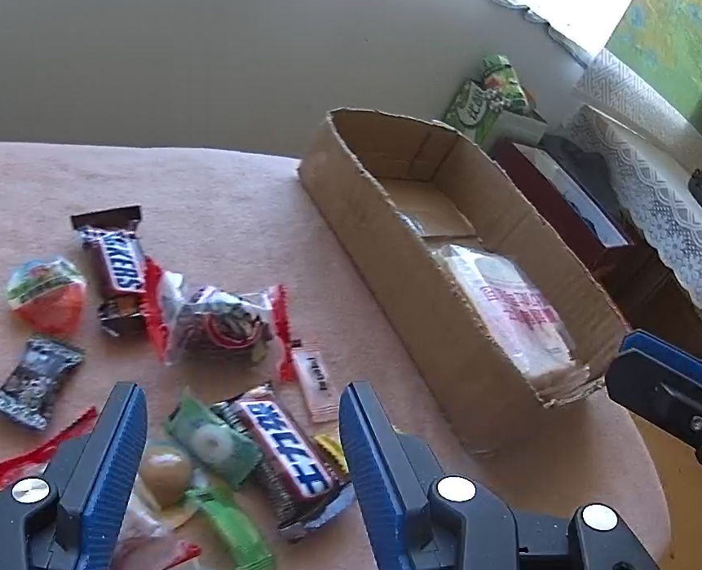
Question: Find which of pixel (x=355, y=174) and pixel (x=611, y=29) lies farther from the camera.
A) pixel (x=355, y=174)
B) pixel (x=611, y=29)
Answer: B)

Question: Which of pixel (x=192, y=267) and pixel (x=75, y=394) is at the front, depth-wise?
A) pixel (x=192, y=267)
B) pixel (x=75, y=394)
Answer: B)

Question: What's the camera depth reading for pixel (x=38, y=287)?
A) 20.9 cm
B) 46.1 cm
C) 31.0 cm
D) 14.0 cm
Answer: A)

Question: What distance separates pixel (x=611, y=29) from pixel (x=192, y=267)?
A) 62.1 cm
B) 117.4 cm
C) 32.8 cm
D) 222.1 cm
Answer: B)

Question: depth of pixel (x=147, y=318)
A) 21.6 cm
B) 35.1 cm
Answer: A)

Question: Find the distance between pixel (x=144, y=342) and the camera.
A) 11.3 cm
B) 5.4 cm
C) 23.7 cm
Answer: C)

Question: distance pixel (x=147, y=318) and pixel (x=38, y=287)
A) 1.8 cm
B) 3.3 cm
C) 10.8 cm
D) 5.9 cm
Answer: D)

